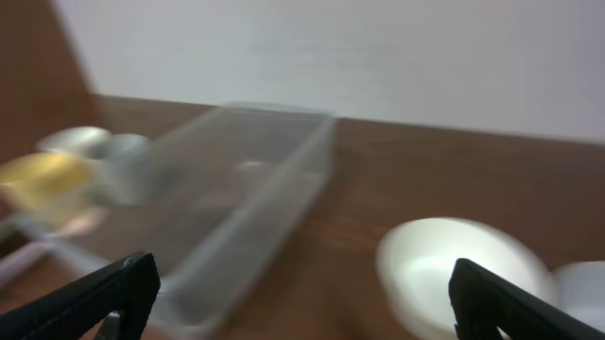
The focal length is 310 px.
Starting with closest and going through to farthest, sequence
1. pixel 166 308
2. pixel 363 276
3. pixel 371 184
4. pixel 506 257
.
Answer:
pixel 166 308
pixel 506 257
pixel 363 276
pixel 371 184

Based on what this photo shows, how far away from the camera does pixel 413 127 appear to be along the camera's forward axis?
580 millimetres

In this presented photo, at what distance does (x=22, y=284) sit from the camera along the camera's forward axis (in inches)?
13.10

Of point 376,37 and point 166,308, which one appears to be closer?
point 166,308

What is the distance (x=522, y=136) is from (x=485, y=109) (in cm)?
7.5

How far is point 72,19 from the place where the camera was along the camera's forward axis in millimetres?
823

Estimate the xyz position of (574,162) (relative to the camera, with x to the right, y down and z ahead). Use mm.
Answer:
(399, -9, 442)

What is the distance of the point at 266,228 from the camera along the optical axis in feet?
1.03

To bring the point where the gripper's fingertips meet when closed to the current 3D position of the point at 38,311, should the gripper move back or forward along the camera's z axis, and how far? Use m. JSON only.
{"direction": "back", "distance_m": 0.033}

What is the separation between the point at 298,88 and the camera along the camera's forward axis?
65.9 cm

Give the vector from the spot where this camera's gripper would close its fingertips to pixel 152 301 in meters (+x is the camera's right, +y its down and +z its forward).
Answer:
(-0.046, 0.007, 0.001)

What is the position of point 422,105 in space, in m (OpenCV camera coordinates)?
(0.230, -0.119, 0.574)

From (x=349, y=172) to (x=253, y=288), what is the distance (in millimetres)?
233

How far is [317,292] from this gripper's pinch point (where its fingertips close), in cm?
21.9

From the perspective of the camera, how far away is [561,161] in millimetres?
446

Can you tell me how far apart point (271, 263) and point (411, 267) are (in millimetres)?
144

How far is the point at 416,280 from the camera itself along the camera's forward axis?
296mm

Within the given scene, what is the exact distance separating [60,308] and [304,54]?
1.995 feet

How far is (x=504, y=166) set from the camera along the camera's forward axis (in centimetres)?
44.7

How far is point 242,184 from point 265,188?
0.622 feet

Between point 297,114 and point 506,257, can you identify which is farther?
point 297,114

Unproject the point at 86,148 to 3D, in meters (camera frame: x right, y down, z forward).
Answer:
(-0.304, -0.029, 0.434)

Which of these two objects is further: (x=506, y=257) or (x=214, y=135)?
(x=214, y=135)

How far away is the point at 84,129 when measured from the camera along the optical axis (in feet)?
1.57

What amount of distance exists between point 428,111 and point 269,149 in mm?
311

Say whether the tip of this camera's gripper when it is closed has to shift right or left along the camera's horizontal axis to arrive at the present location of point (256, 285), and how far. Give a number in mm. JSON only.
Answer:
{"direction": "left", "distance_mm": 43}

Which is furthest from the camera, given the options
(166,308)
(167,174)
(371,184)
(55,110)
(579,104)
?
(55,110)
